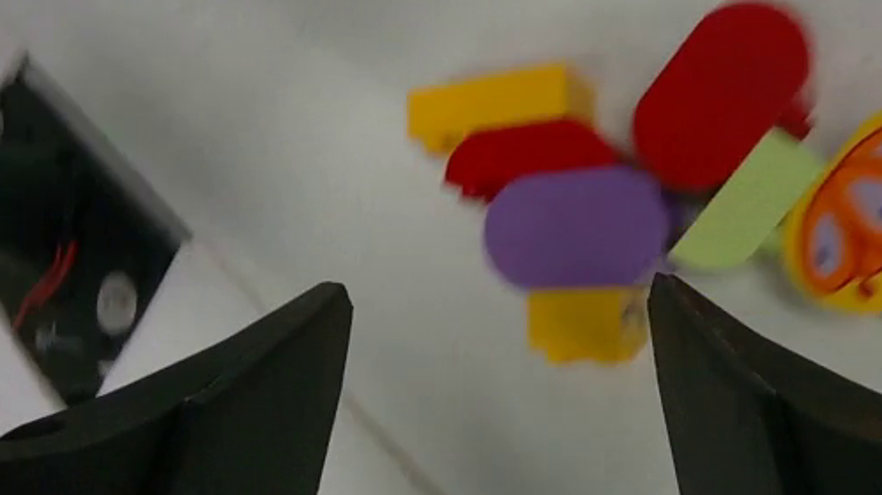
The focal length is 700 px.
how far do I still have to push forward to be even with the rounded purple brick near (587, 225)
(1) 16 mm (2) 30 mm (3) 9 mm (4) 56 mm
(4) 56 mm
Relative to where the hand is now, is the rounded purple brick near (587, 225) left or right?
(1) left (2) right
(2) right
